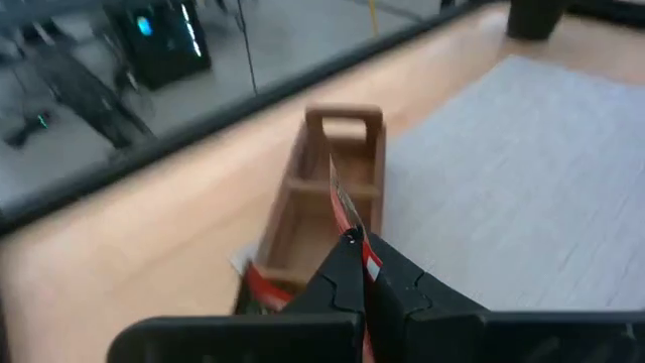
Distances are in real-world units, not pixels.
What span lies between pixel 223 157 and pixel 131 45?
2.143 meters

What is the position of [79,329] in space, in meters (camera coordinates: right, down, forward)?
(-0.170, 0.100, 0.223)

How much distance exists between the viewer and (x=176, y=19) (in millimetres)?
2080

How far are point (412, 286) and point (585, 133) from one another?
385mm

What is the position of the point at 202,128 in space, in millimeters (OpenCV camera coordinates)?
(-137, -63, 362)

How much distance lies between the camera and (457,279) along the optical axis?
0.772ft

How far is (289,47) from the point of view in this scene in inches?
100.23

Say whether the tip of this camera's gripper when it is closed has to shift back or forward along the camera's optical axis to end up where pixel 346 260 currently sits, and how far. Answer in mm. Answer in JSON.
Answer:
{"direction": "back", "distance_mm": 26}

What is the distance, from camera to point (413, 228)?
0.268 meters

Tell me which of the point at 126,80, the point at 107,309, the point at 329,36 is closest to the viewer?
the point at 107,309

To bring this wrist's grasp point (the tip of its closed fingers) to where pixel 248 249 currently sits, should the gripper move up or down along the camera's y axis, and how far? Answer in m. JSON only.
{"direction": "down", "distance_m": 0.033}

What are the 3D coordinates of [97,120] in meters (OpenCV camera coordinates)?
(-0.943, -0.266, 1.337)

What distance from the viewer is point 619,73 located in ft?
1.385

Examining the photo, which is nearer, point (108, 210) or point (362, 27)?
point (108, 210)

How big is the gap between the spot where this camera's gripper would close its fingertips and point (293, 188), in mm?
142

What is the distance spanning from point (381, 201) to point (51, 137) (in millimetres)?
2284

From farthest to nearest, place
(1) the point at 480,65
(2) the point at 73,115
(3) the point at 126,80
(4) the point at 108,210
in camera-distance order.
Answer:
(3) the point at 126,80, (2) the point at 73,115, (1) the point at 480,65, (4) the point at 108,210

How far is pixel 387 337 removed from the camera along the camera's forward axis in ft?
0.240

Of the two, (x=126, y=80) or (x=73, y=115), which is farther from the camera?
(x=126, y=80)

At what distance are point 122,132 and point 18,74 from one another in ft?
5.126

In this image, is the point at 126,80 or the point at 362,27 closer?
the point at 126,80

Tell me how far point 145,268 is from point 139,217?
0.058 metres

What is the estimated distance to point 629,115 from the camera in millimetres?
360

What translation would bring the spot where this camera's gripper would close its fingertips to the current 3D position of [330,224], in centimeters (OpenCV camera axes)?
(-0.6, 1.3, 15.6)

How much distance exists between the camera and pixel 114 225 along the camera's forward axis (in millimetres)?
285

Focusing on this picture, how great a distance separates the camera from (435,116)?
1.238ft

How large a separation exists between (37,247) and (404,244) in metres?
0.304
